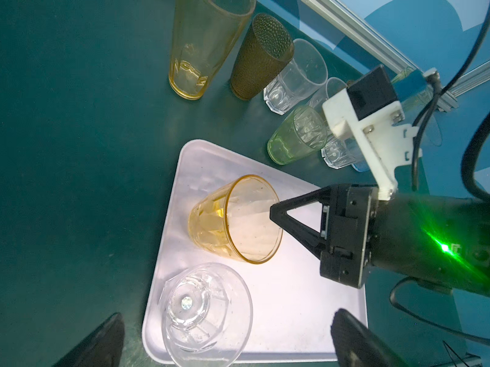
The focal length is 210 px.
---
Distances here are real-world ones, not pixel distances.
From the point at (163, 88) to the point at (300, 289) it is 36.0 cm.
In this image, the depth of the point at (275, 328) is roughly 28.4 cm.
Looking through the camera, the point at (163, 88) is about 30.9 cm away.
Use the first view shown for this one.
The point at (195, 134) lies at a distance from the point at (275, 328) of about 29.1 cm.
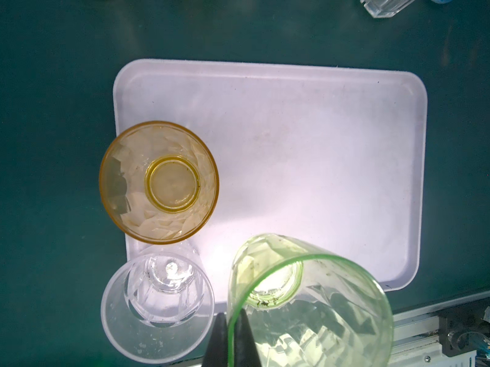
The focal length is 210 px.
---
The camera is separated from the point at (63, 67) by 20.6 cm.
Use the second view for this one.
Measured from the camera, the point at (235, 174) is 24.7 cm away.
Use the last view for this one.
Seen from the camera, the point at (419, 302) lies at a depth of 31.9 cm.
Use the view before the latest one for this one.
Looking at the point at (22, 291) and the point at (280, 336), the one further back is the point at (280, 336).
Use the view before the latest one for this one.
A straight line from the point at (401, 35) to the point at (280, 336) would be 74.8 cm long.
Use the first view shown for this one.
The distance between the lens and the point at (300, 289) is 32.6 cm.
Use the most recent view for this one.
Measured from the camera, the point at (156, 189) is 22.0 cm away.
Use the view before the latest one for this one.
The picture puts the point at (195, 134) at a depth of 31.3 cm.
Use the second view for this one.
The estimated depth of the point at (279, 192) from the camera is 26.1 cm.
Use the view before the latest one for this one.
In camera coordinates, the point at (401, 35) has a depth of 61.5 cm.
